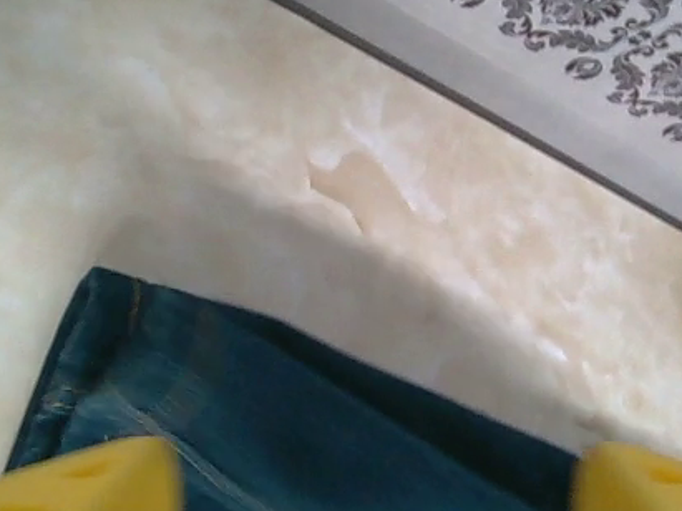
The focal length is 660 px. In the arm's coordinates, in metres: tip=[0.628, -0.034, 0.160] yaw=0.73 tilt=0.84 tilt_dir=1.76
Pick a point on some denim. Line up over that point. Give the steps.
Denim: at (352, 496)
Going straight down, the gripper lands at: (168, 427)
Error right in the picture ≈ 0.064 m
Error up in the picture ≈ -0.024 m
Picture right, in the arm's axes = (cos(yaw), sin(yaw)) = (cos(0.73), sin(0.73)) = (0.745, 0.667)
Picture up, in the arm's axes = (-sin(yaw), cos(yaw)) = (-0.667, 0.745)
Move = error right × picture right + error up × picture up = 0.064 × (0.745, 0.667) + (-0.024) × (-0.667, 0.745) = (0.064, 0.025) m
Goal = tip + move = (0.628, -0.034) + (0.064, 0.025) = (0.692, -0.009) m
Length of the move = √(0.064² + 0.025²) = 0.069 m
Lined up to begin with (within 0.02 m)? 0.069 ≥ 0.02, so no
